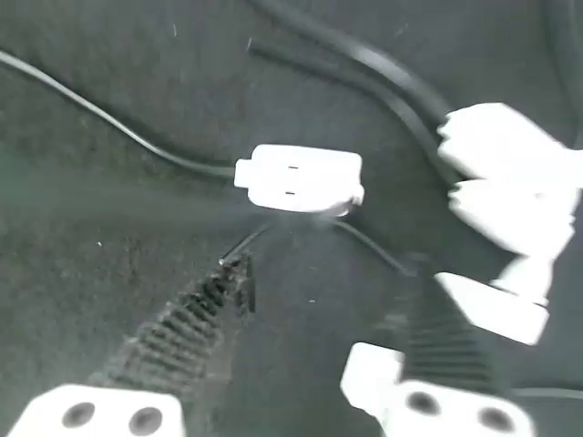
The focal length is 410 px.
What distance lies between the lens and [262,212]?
217 millimetres

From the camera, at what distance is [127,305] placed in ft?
0.699

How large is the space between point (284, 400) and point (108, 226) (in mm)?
133

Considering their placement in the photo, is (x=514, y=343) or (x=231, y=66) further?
(x=514, y=343)

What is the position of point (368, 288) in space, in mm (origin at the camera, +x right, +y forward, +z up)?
(39, 231, -39)

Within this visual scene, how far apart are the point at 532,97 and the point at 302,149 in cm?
13.7

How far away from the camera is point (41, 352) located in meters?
0.210

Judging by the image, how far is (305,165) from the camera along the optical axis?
7.72 inches

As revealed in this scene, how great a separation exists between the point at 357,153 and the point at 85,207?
140 mm

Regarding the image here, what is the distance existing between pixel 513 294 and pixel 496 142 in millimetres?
75

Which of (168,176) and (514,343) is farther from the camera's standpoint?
(514,343)

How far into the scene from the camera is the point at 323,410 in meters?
0.234

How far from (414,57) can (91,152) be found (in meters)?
0.170

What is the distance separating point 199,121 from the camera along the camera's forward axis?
0.205 metres

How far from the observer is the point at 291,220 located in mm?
220

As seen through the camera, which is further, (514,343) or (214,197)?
(514,343)

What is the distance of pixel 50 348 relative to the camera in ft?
0.689

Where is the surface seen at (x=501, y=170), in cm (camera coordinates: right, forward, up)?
(9.8, 19.9, 2.3)

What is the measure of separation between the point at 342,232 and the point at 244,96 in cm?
8.8

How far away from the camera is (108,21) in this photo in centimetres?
19.1

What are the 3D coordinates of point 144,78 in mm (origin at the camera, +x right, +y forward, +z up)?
(-74, 198, 67)
